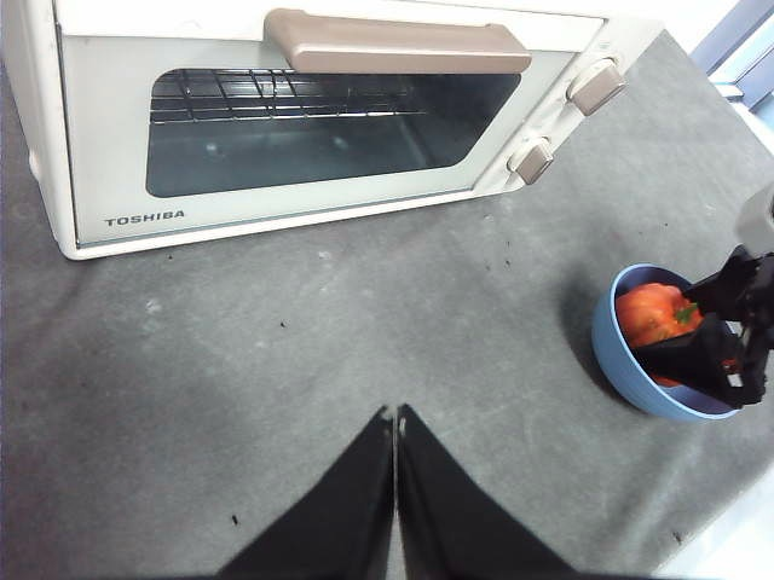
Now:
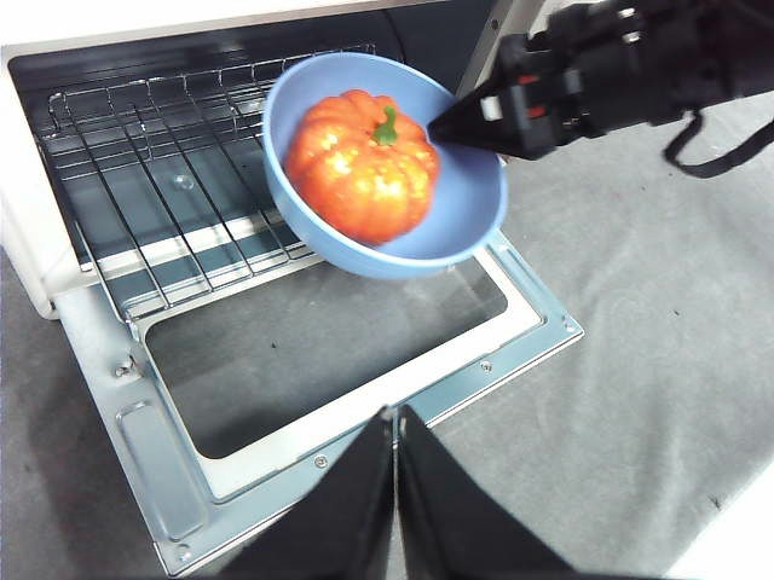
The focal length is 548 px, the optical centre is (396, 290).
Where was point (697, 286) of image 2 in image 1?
hidden
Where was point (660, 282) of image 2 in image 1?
hidden
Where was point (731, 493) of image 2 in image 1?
[691, 531]
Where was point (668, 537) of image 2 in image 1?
[632, 563]
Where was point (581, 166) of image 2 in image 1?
[586, 203]
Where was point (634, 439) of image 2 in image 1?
[610, 466]
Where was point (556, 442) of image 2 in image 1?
[539, 459]
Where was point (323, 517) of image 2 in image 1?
on the gripper
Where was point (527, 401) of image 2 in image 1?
[516, 416]
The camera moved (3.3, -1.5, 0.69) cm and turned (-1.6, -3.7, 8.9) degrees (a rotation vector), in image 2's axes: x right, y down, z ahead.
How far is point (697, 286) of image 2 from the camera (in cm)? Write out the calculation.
Match in image 1: hidden, so can't triangulate
Estimated depth: about 50.8 cm
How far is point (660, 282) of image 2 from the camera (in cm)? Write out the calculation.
Match in image 1: hidden, so can't triangulate
Estimated depth: about 49.9 cm
